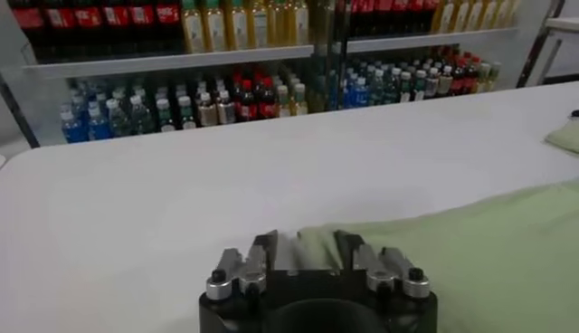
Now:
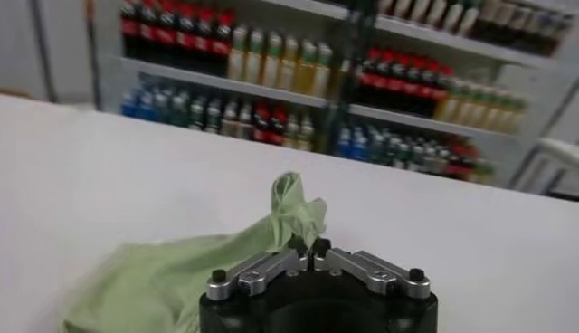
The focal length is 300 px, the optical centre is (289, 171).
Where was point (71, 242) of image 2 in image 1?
out of view
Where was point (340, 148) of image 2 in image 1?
[341, 98]
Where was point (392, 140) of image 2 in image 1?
[393, 71]
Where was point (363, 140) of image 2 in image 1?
[362, 81]
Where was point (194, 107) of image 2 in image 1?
[159, 102]
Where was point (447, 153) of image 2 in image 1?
[450, 68]
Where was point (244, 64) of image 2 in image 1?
[205, 28]
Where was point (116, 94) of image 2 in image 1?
[49, 118]
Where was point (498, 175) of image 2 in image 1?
[500, 76]
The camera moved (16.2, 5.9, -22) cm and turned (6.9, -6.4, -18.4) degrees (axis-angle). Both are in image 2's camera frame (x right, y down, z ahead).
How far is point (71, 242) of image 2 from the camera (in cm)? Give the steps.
In image 1: out of view, so can't triangulate
Depth by eye ≈ 32.8 cm
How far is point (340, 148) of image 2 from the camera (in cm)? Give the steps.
In image 1: (341, 98)
Lens distortion: small
Corrected for the turn = (341, 98) rotated by (-6.9, 6.4, 18.4) degrees = (390, 159)
Shift in x = 390 - 340 = 50 px
Pixels from centre = 390 - 289 = 101 px
Depth = (focal length · move right - pixels from centre · move ahead) / shift = (300 · 16.2 - 101 · (-22)) / 50 = (4860 - (-2222)) / 50 = 7082 / 50 = 141.6 cm
